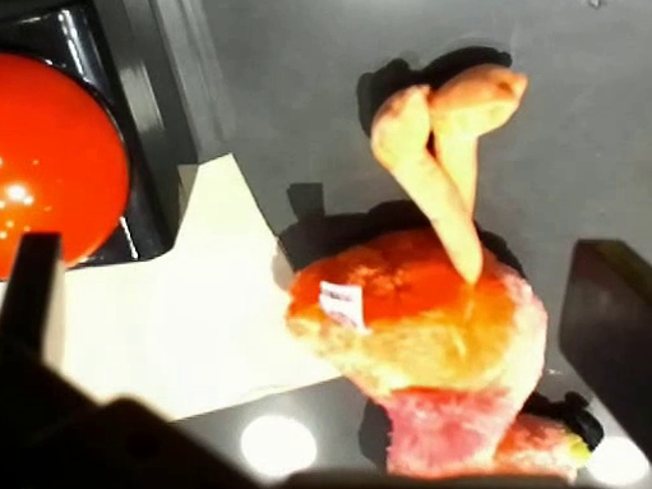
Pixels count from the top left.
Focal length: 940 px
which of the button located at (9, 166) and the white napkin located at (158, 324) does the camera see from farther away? The white napkin.
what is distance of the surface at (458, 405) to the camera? 392 millimeters.
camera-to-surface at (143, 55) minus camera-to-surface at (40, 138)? 53 millimeters.
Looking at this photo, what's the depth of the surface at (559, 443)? 448 millimeters.
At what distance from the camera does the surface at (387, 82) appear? 392 millimeters.
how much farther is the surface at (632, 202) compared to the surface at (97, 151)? 107 millimeters.
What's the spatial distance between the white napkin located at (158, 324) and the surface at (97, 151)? 173 millimeters.
